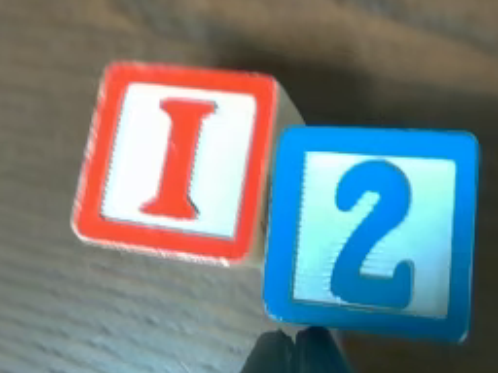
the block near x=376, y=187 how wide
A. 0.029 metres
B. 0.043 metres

A

